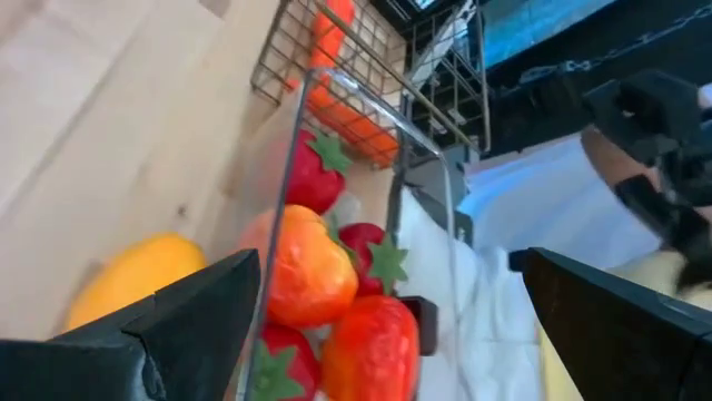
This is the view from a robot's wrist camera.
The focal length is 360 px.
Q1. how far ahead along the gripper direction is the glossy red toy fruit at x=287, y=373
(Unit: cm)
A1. 5.2

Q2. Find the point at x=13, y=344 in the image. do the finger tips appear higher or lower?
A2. Higher

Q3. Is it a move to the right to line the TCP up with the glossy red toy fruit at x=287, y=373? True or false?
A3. False

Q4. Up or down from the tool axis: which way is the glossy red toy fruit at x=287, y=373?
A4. down

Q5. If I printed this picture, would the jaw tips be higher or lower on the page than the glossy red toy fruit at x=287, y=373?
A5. Higher

